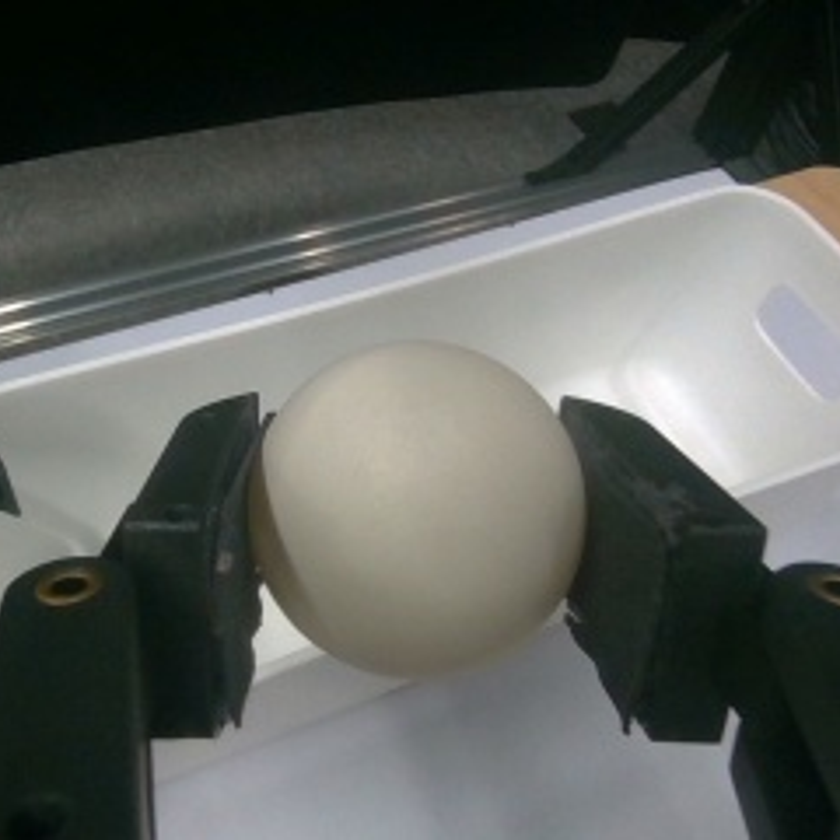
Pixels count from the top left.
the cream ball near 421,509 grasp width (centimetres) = 4
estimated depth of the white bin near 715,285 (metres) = 0.28
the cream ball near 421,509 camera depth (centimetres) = 8
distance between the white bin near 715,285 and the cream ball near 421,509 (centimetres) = 24
